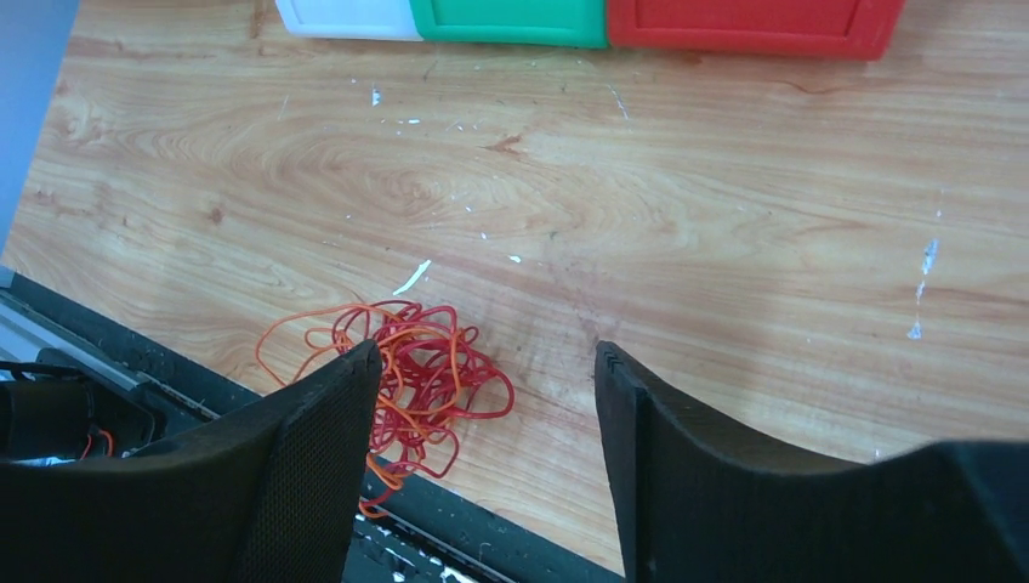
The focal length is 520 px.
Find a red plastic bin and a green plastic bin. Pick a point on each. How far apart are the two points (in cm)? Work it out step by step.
Red plastic bin: pixel (780, 27), depth ≈ 22.4 cm
Green plastic bin: pixel (562, 23), depth ≈ 26.9 cm
Gap across the image ≈ 9.3 cm
Depth gap = 26.9 - 22.4 = 4.5 cm
Total distance = √(gap across the image² + depth gap²) = √(9.3² + 4.5²) = 10.3 cm
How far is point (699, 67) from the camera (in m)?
0.271
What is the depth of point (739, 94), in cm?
26.0
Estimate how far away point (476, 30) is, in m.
0.296
